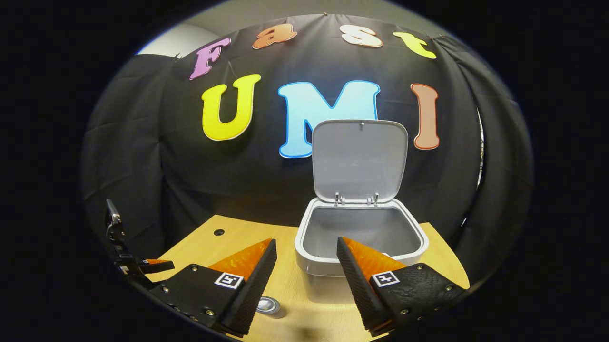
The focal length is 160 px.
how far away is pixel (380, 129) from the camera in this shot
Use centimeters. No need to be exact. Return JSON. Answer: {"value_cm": 24}
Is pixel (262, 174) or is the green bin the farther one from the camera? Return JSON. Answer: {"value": null}
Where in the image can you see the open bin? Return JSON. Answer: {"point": [361, 224]}
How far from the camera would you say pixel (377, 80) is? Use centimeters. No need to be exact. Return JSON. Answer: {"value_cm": 39}
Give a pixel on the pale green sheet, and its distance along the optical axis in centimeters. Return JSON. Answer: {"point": null, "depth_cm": null}
